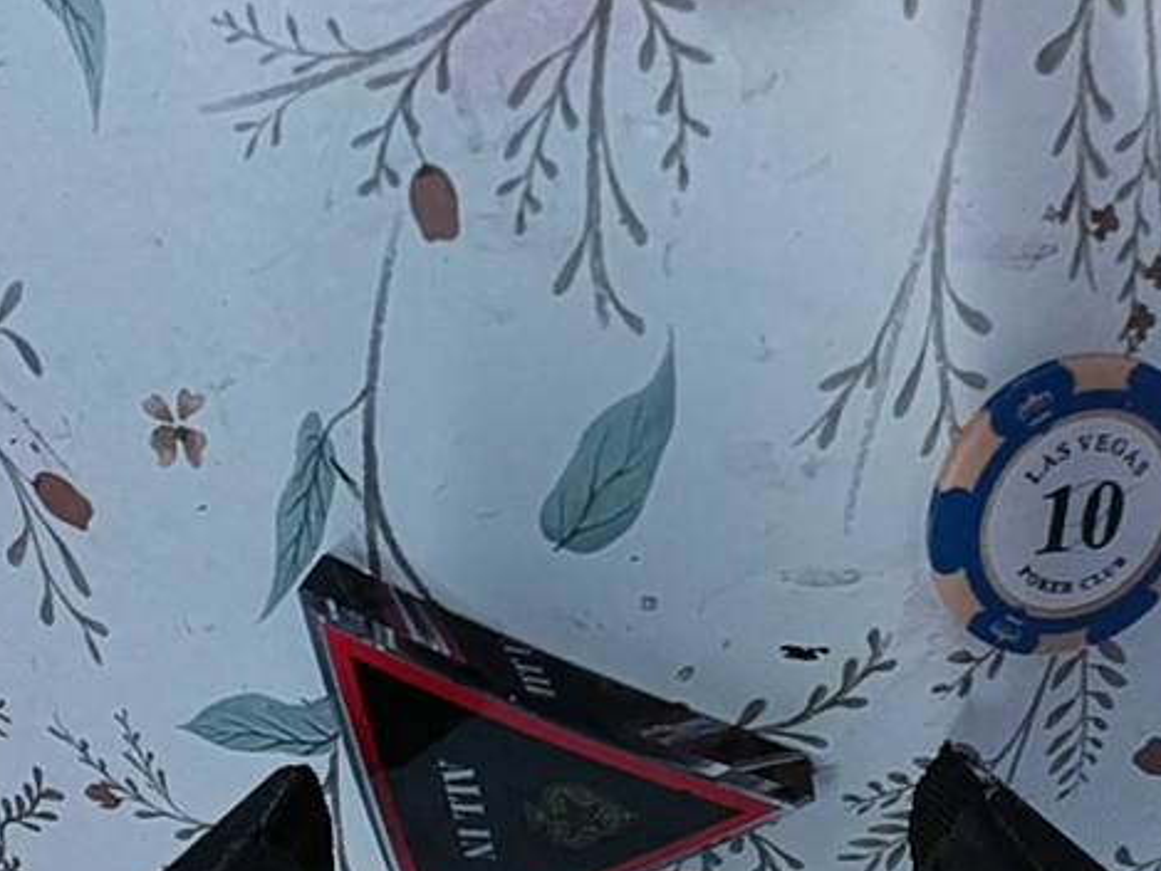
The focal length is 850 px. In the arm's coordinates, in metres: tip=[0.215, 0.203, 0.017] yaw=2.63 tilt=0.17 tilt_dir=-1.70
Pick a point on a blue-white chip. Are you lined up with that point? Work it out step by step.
Blue-white chip: pixel (1070, 498)
Spot straight below the gripper: (623, 797)
Offset right in the image ≈ 0.054 m
Offset up in the image ≈ 0.036 m
Image right, in the arm's axes = (cos(yaw), sin(yaw)) = (cos(2.63), sin(2.63)) = (-0.872, 0.490)
Image up, in the arm's axes = (-sin(yaw), cos(yaw)) = (-0.490, -0.872)
Move = offset right × image right + offset up × image up = 0.054 × (-0.872, 0.490) + 0.036 × (-0.490, -0.872) = (-0.065, -0.005) m
Target = tip + move = (0.215, 0.203) + (-0.065, -0.005) = (0.150, 0.198) m
Length of the move = √((-0.065)² + (-0.005)²) = 0.065 m
Lined up (within 0.02 m)? 0.065 ≥ 0.02, so no
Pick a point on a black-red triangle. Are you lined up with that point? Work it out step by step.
Black-red triangle: pixel (427, 731)
Spot straight below the gripper: (623, 797)
Offset right in the image ≈ -0.024 m
Offset up in the image ≈ 0.010 m
Image right, in the arm's axes = (cos(yaw), sin(yaw)) = (cos(2.63), sin(2.63)) = (-0.872, 0.490)
Image up, in the arm's axes = (-sin(yaw), cos(yaw)) = (-0.490, -0.872)
Move = offset right × image right + offset up × image up = -0.024 × (-0.872, 0.490) + 0.010 × (-0.490, -0.872) = (0.016, -0.020) m
Target = tip + move = (0.215, 0.203) + (0.016, -0.020) = (0.231, 0.183) m
Length of the move = √(0.016² + (-0.020)²) = 0.026 m
Lined up (within 0.02 m)? 0.026 ≥ 0.02, so no
